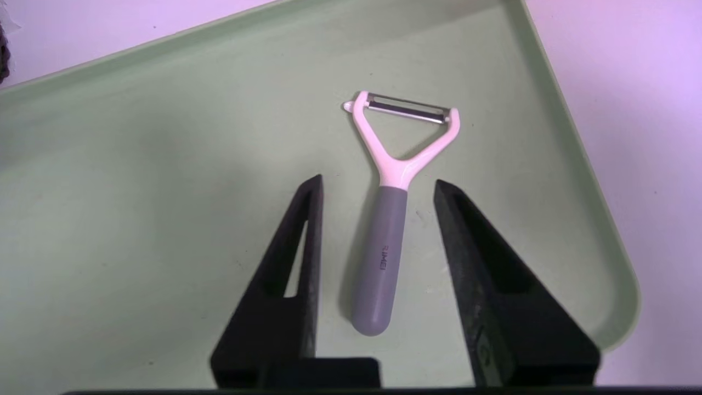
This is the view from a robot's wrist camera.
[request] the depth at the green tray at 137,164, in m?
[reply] Maybe 0.215 m.
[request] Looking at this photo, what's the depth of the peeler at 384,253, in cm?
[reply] Around 19.9 cm.
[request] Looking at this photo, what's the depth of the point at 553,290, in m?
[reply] Looks like 0.220 m.
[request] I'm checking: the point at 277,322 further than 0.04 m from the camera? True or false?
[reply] true
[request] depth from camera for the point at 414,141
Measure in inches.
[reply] Maybe 8.8 in.
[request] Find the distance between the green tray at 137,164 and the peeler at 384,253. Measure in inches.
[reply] roughly 6.3 in
